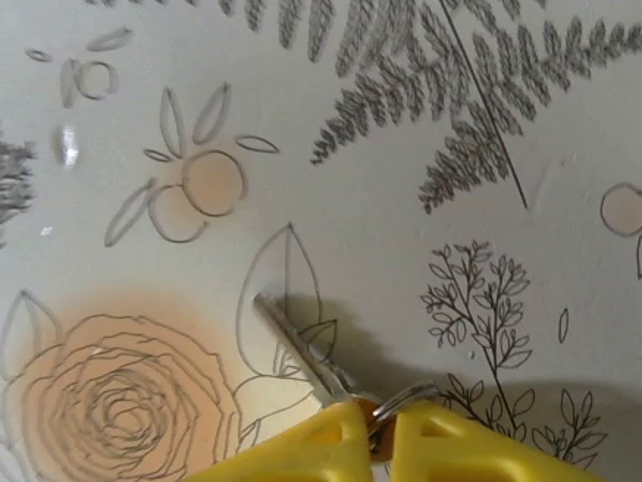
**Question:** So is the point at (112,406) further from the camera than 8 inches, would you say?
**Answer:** no

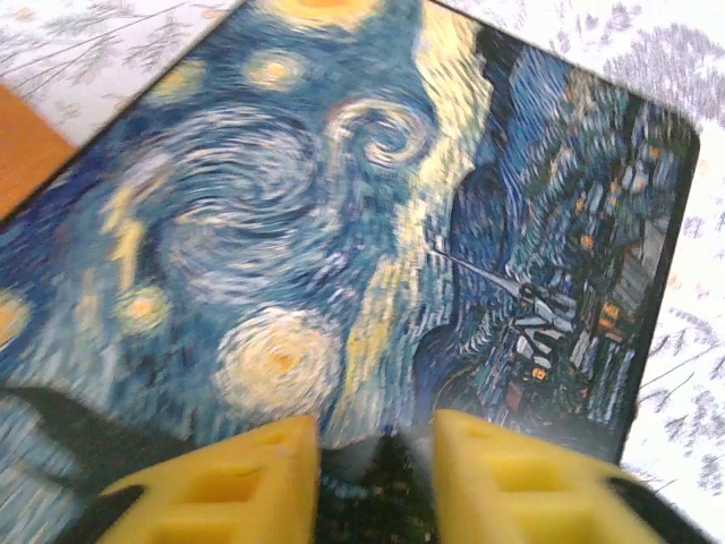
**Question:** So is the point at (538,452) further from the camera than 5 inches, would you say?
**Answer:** no

